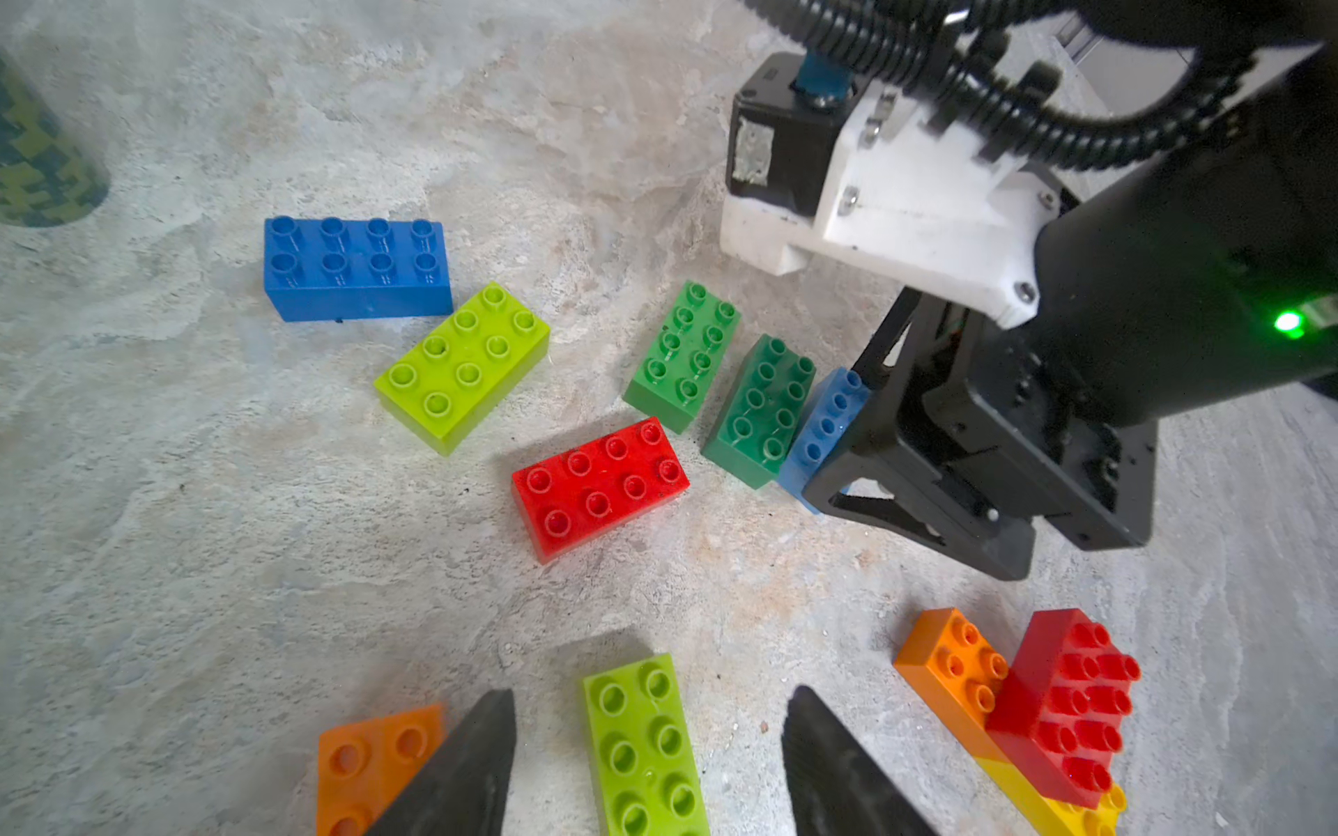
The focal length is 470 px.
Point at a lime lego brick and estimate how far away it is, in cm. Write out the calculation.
Pixel: (453, 378)
Edges: (405, 424), (521, 304)
Span in pixels = √((521 − 405)² + (424 − 304)²) = 167 px
Actual span ≈ 6.3 cm
Depth = focal length × actual span / span in pixels = 470 × 6.3 / 167 = 17.7 cm
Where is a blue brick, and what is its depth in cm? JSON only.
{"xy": [341, 268], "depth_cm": 17.3}
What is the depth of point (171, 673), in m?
0.14
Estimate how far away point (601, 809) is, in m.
0.15
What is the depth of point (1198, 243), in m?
0.11
